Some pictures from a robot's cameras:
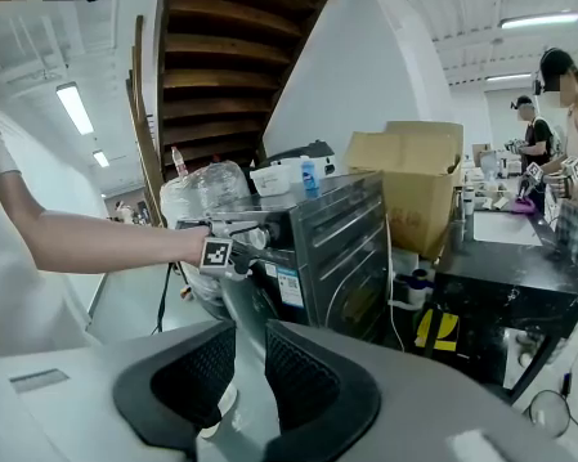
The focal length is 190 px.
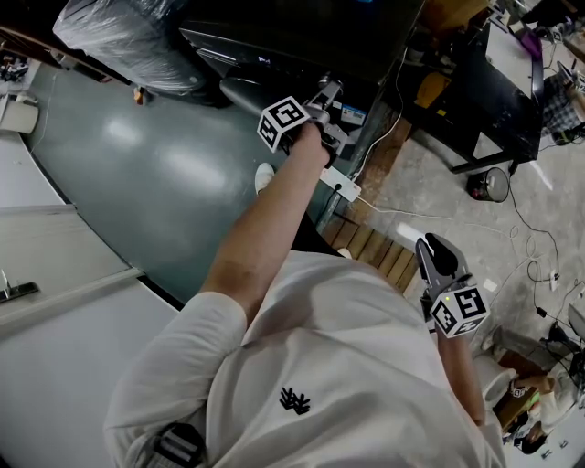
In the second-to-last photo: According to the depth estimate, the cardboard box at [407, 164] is 862 millimeters from the camera.
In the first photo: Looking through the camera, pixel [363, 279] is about 668 millimeters away.
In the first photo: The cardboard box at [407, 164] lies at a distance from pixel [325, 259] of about 717 millimeters.
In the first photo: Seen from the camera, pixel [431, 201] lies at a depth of 823 millimeters.
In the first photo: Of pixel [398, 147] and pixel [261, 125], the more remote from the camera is pixel [261, 125].
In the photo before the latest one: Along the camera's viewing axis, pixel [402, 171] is 862 millimeters out.
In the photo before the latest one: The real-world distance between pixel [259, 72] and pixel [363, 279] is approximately 1964 millimeters.
